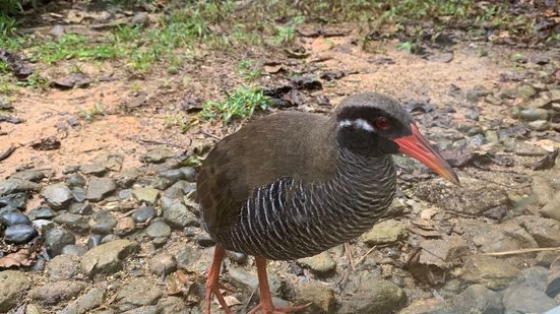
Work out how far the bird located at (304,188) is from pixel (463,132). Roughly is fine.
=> 21 cm
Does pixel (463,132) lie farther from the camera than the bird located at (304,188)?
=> yep
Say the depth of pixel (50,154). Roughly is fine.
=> 66 cm
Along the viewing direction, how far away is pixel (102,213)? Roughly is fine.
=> 63 cm
